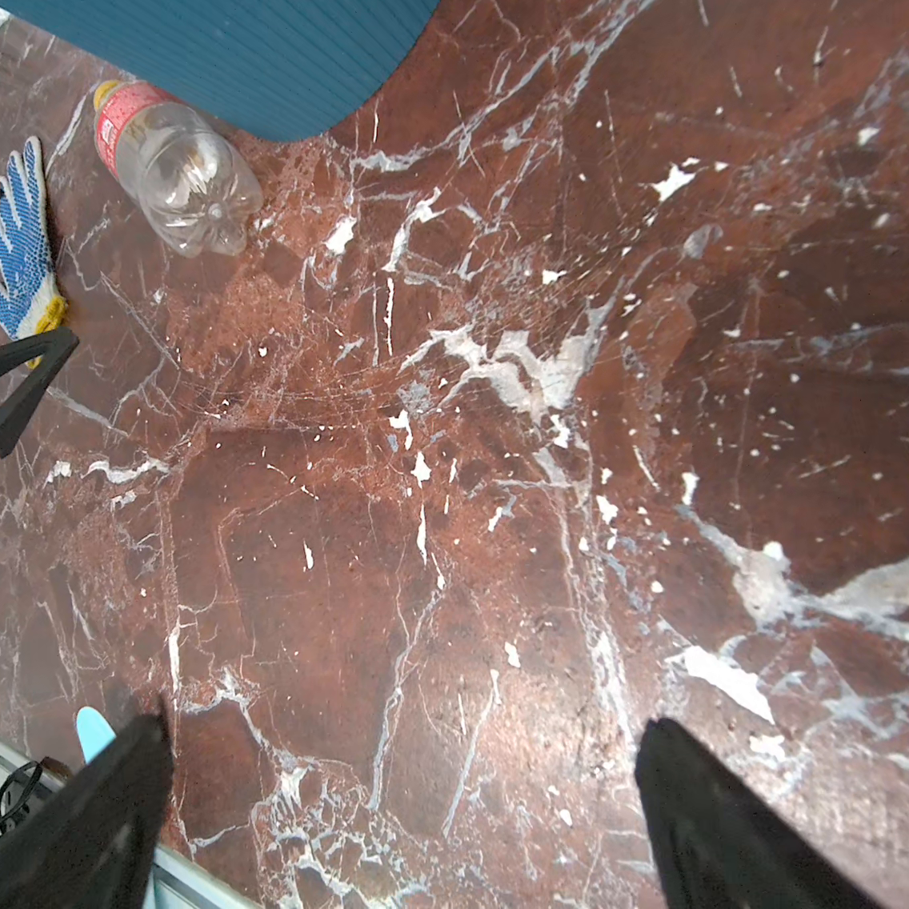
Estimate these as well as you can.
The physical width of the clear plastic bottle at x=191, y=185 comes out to 0.06 m.
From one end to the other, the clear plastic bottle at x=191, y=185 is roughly 0.12 m.
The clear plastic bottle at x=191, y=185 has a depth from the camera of 0.28 m.
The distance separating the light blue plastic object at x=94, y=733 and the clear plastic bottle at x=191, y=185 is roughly 0.34 m.
